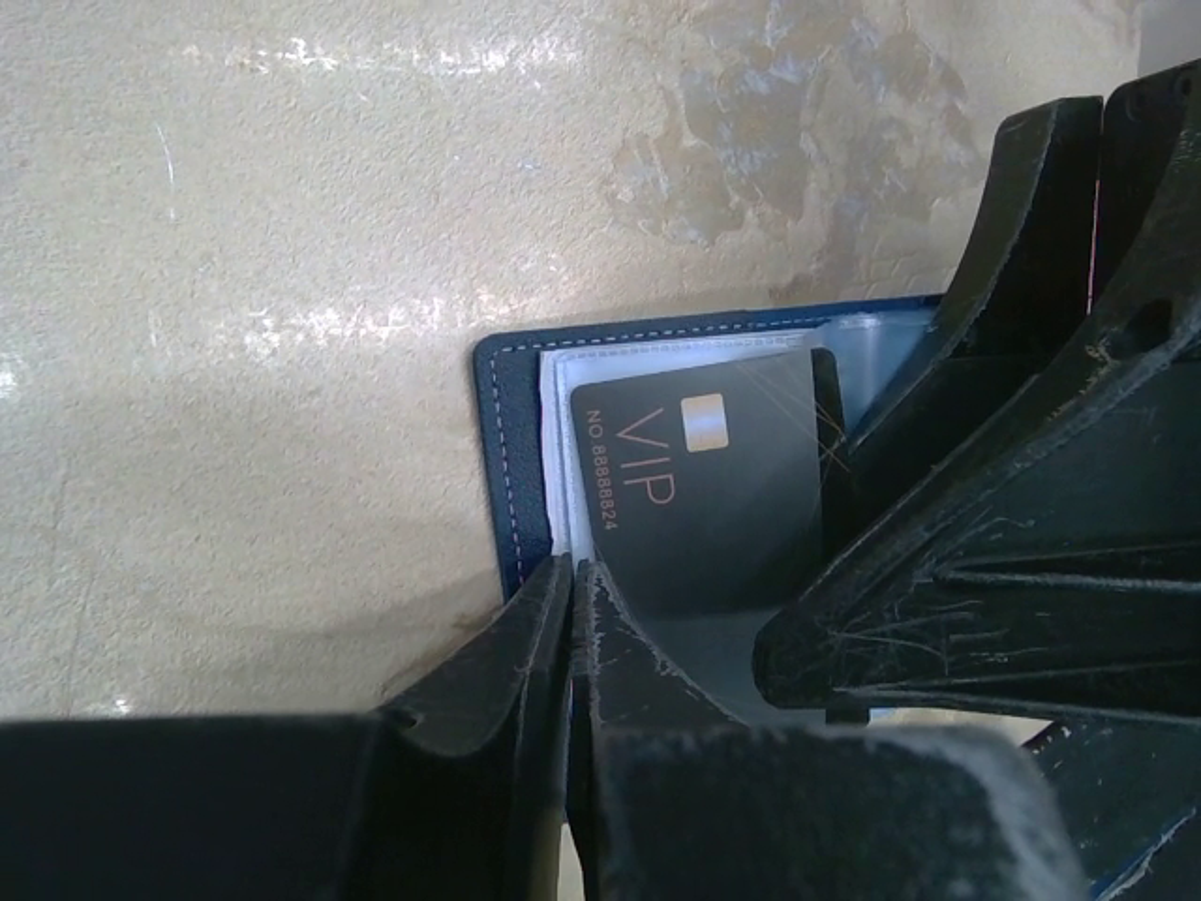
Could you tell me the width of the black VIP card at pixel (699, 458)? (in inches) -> 2.0
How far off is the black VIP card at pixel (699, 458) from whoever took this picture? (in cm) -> 15.3
